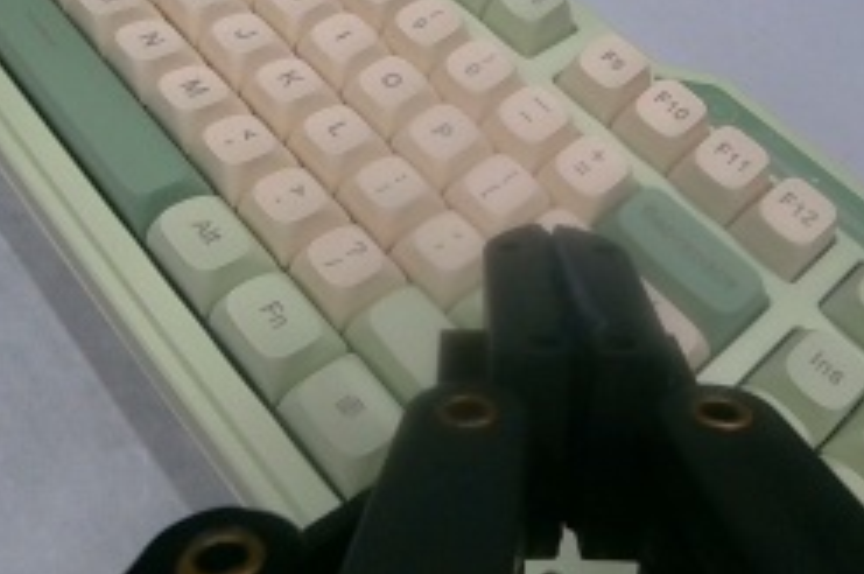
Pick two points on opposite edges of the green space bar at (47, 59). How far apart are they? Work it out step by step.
Physical span ≈ 1.7 cm
Endpoints: (17, 83), (78, 36)
Span in the image = √((78 − 17)² + (83 − 36)²) = 77 px
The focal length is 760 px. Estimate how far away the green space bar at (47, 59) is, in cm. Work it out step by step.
Depth = focal length × physical span / span in the image = 760 × 1.7 / 77 = 16.8 cm
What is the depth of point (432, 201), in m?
0.16
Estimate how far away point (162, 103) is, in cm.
16.9
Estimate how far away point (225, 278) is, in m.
0.15
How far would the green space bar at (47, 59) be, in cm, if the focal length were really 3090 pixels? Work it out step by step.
Depth = focal length × physical span / span in the image = 3090 × 1.7 / 77 = 68.2 cm
